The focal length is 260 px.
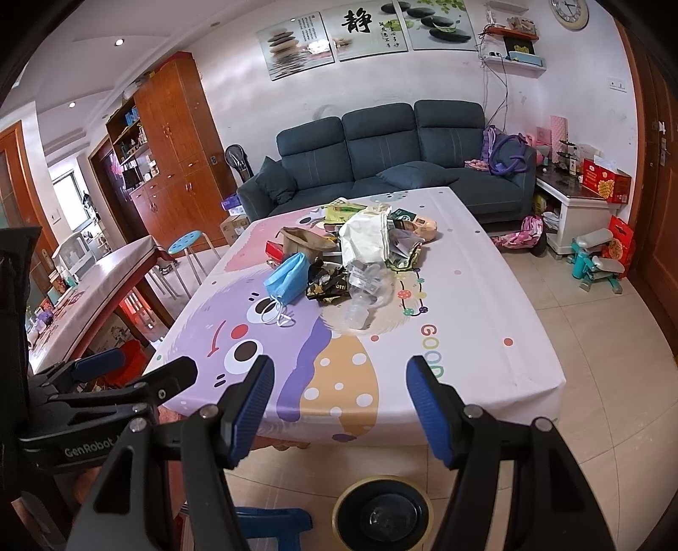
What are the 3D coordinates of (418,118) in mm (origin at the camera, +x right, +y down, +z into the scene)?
(607, -1338, 1604)

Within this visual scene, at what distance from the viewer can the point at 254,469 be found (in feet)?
2.523

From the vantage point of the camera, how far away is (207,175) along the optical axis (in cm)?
203.6

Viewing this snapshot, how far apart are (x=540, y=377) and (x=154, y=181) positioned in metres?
3.209

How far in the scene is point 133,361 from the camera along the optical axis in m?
0.990

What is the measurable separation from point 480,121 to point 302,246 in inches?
79.85

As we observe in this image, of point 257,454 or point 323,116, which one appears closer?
point 257,454

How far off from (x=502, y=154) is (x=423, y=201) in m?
1.328

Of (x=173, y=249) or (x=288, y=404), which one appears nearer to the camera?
(x=288, y=404)

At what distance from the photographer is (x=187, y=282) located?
2.109 metres

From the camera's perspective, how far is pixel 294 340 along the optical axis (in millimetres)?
359

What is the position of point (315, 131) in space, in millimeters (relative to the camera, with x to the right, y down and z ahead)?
(-194, -1287, 1793)

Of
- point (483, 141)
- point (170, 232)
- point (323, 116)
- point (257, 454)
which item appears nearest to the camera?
point (257, 454)

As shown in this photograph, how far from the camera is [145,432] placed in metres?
0.060

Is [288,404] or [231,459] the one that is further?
[288,404]

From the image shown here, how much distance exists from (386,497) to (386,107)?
91.26 inches

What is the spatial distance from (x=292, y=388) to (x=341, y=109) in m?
2.253

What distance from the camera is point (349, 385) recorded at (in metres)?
0.281

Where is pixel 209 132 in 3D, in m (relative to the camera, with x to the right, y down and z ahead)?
(-1.252, -1.540, 1.928)

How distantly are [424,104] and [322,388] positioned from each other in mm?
2115

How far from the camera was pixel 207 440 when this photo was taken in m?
0.064

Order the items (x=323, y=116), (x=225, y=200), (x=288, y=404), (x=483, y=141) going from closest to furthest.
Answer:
(x=288, y=404) < (x=483, y=141) < (x=323, y=116) < (x=225, y=200)

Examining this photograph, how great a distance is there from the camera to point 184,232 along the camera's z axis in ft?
8.125
